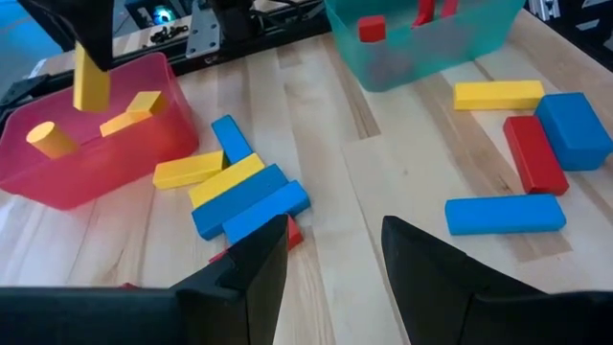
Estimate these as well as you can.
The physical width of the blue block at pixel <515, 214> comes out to 0.03 m.
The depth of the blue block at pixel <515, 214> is 0.22 m.
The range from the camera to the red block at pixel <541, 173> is 0.24 m.
